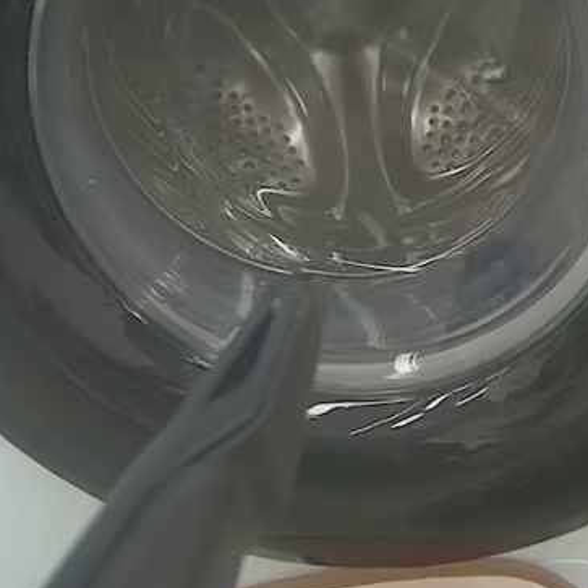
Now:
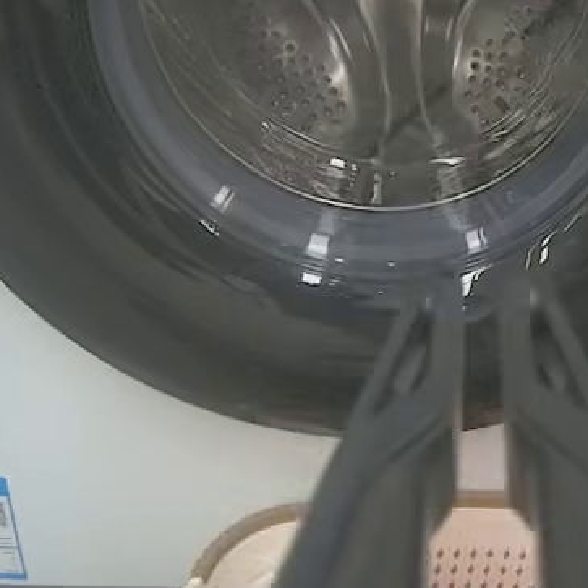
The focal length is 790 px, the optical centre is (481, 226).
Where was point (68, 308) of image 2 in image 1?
[20, 403]
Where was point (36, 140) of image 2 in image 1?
out of view
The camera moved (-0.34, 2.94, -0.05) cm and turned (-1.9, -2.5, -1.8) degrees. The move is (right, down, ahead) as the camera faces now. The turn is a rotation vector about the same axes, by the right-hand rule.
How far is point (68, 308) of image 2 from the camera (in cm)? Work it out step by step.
Match in image 1: (20, 403)
Lens distortion: too large to triangulate
Depth by eye ≈ 45.5 cm
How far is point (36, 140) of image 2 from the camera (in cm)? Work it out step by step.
Match in image 1: out of view, so can't triangulate
Depth by eye ≈ 41.6 cm
